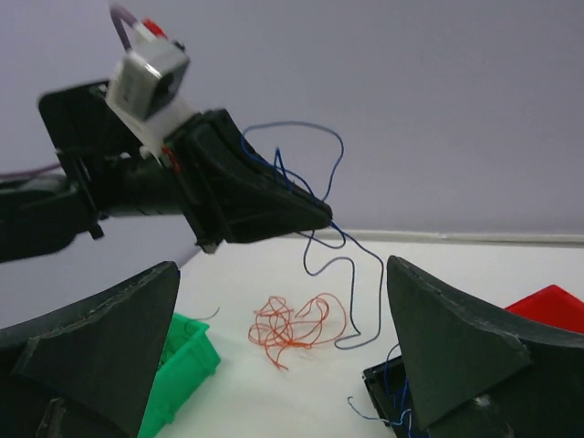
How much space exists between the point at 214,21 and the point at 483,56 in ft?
1.614

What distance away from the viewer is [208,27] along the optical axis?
2.358ft

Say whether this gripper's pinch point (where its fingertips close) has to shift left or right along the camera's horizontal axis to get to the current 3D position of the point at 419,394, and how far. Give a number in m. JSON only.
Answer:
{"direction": "right", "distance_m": 0.044}

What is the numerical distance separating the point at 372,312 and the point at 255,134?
47.2cm

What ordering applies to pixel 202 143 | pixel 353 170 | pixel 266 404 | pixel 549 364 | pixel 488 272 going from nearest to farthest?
1. pixel 549 364
2. pixel 202 143
3. pixel 266 404
4. pixel 488 272
5. pixel 353 170

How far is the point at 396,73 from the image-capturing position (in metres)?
0.583

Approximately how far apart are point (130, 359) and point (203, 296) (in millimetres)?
706

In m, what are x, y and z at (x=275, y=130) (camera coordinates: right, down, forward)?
(-0.040, -0.198, 0.779)

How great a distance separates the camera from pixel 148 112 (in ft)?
0.767

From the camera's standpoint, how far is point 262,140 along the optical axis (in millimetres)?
816

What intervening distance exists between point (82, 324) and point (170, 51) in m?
0.198

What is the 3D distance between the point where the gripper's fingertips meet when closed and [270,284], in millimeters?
599

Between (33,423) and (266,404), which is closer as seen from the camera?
(33,423)

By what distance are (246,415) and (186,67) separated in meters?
0.440

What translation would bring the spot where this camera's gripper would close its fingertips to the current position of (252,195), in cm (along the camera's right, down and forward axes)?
(-2.6, -3.9, 12.2)

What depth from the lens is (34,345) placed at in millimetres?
68

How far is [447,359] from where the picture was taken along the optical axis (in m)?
0.090

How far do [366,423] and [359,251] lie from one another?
362mm

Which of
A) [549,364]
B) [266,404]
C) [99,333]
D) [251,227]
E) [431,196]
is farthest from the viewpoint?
[431,196]

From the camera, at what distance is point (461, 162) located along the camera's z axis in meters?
0.612

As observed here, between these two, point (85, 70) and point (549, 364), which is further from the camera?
point (85, 70)

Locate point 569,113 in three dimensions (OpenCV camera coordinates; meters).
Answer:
(0.383, -0.150, 0.494)

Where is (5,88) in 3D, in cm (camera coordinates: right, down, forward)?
(-54.2, -24.9, 67.0)

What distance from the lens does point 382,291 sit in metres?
0.605

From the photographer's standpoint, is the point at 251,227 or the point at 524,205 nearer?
the point at 251,227

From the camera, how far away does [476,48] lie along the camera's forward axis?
1.666 feet

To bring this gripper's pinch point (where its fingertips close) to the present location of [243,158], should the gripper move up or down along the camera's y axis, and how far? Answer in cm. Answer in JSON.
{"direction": "up", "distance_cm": 6.7}
